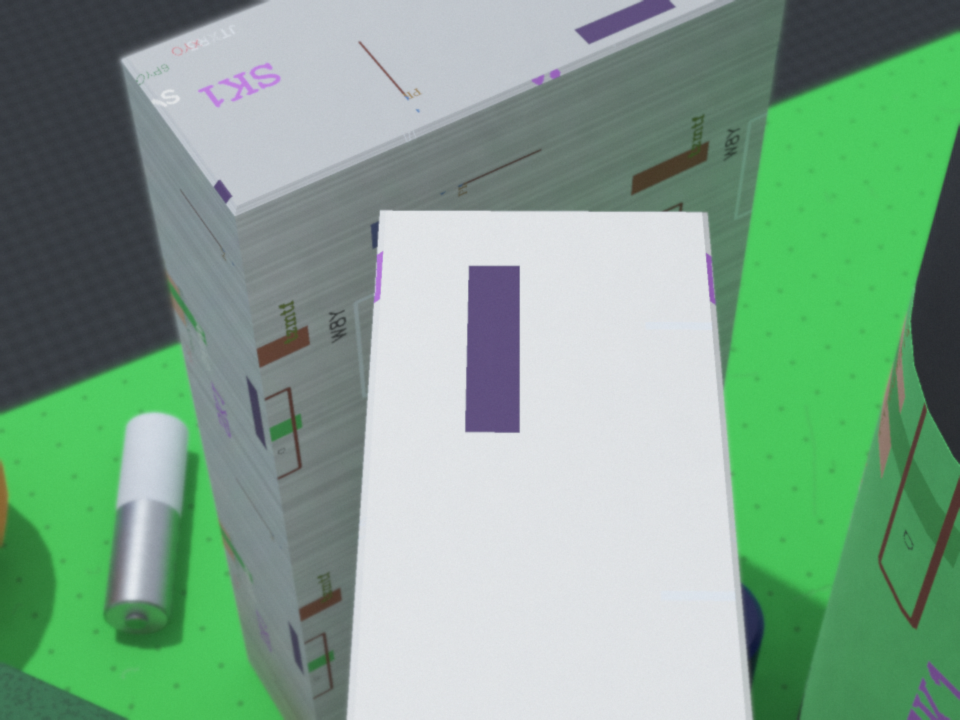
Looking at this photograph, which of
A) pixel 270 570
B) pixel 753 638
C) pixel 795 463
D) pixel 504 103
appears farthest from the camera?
pixel 795 463

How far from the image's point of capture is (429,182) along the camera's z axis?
0.256 m

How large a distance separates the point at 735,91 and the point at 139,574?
0.178 m

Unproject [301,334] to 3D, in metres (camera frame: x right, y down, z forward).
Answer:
(-0.026, -0.004, 0.264)

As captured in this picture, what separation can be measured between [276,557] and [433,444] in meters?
0.117

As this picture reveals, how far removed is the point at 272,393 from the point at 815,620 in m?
0.172

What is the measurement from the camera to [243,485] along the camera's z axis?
313 millimetres

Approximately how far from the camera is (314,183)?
243 millimetres

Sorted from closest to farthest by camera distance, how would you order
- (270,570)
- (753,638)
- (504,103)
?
(504,103) → (270,570) → (753,638)

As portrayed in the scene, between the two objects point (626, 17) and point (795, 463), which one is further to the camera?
point (795, 463)

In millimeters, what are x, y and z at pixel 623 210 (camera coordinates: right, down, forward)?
(23, -23, 287)

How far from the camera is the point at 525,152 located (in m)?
0.263

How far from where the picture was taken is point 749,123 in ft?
0.950

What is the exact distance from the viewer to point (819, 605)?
1.312ft

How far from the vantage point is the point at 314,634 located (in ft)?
1.068

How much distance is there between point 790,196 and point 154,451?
18.0cm

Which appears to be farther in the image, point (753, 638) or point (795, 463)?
point (795, 463)

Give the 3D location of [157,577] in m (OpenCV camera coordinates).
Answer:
(-0.069, 0.047, 0.391)

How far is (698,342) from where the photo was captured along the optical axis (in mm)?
212

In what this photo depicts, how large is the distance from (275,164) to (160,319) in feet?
4.041

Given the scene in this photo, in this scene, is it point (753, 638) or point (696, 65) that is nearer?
point (696, 65)

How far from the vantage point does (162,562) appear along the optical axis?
39.4 cm

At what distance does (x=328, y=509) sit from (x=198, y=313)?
0.131ft
